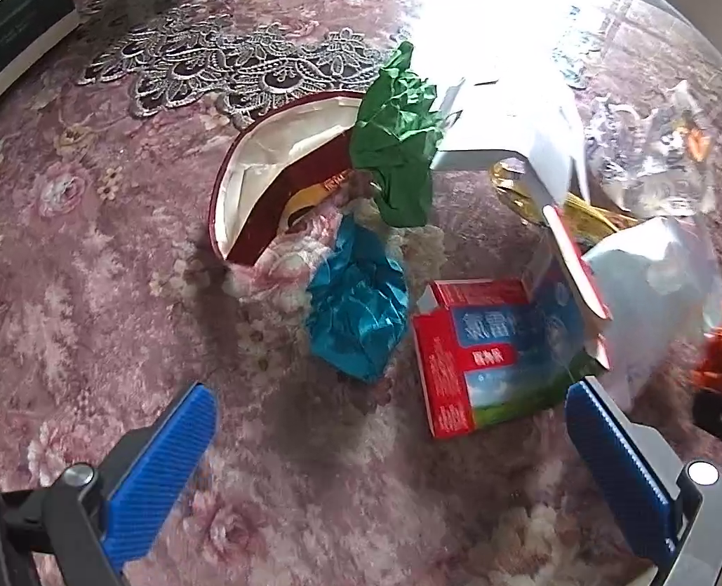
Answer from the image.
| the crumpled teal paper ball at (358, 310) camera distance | 6.4 inches. |
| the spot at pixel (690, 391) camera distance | 7.6 inches. |
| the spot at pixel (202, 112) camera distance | 10.0 inches. |
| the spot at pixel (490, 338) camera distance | 7.2 inches. |
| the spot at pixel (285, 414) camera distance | 7.1 inches. |
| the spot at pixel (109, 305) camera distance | 7.6 inches. |
